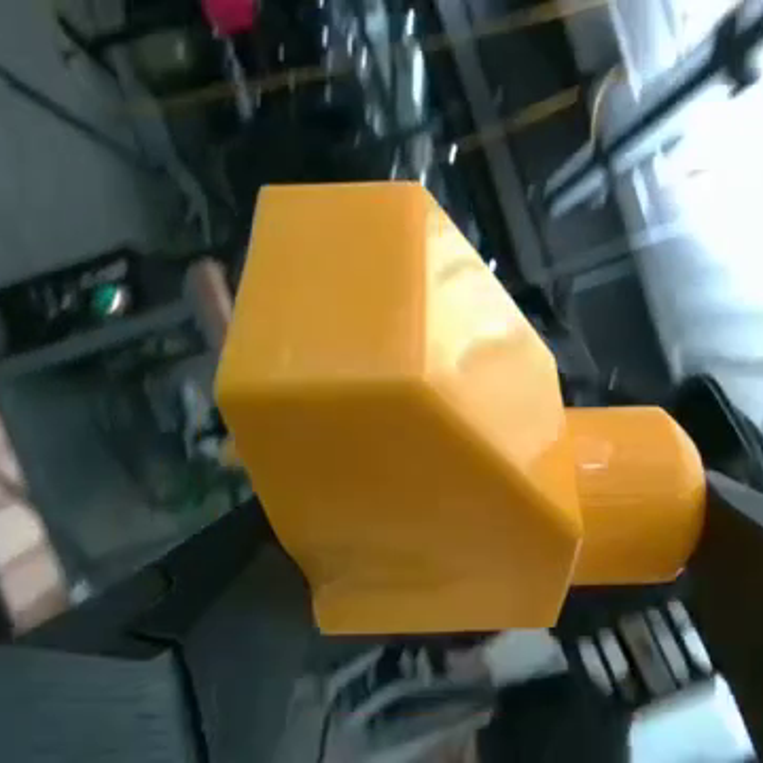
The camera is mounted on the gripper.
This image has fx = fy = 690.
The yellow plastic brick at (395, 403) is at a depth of 7 centimetres.
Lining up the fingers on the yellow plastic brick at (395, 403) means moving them 1 centimetre left and 3 centimetres up.
